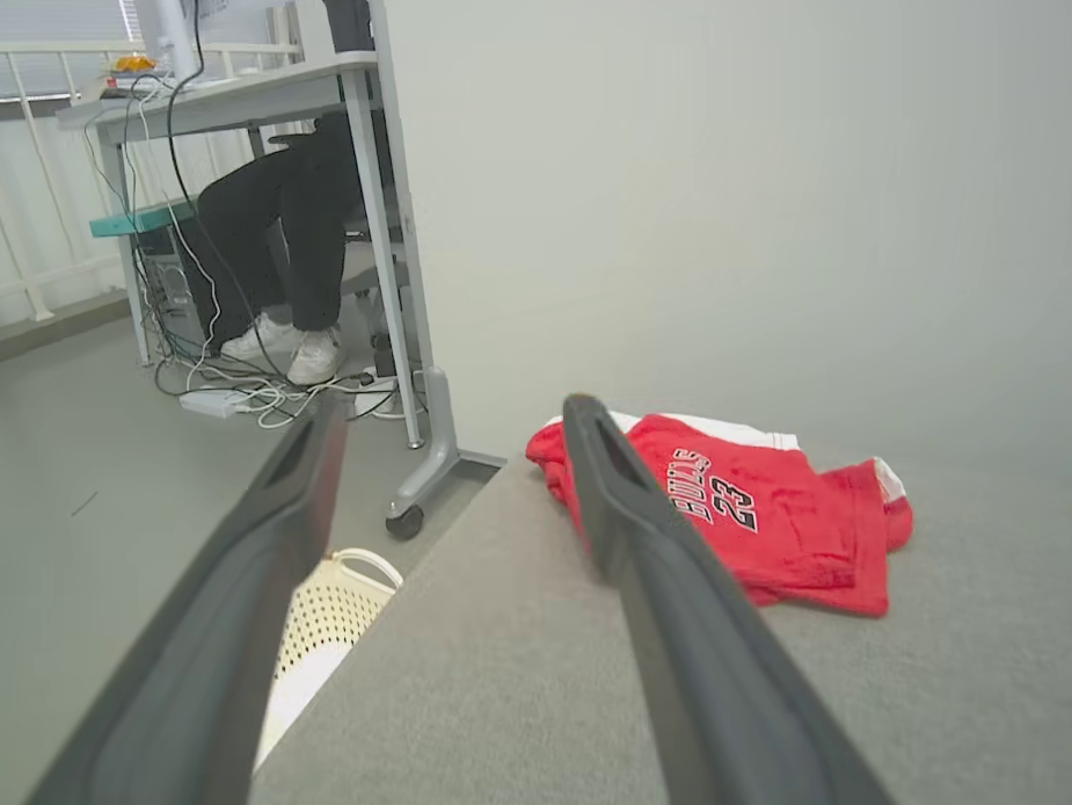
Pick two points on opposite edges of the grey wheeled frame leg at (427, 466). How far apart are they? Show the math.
Real span ≈ 28.0 cm
Opposite edges: (408, 538), (448, 389)
Apparent span = √((448 - 408)² + (538 - 389)²) = 154 px
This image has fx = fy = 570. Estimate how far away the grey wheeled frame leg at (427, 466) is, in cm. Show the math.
Depth = focal length × real span / apparent span = 570 × 28.0 / 154 = 103.6 cm
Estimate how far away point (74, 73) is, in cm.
239.3
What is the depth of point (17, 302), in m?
2.492
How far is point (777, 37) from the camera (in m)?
0.588
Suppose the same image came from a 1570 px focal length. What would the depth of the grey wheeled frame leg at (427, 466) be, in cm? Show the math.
Depth = focal length × real span / apparent span = 1570 × 28.0 / 154 = 285.5 cm
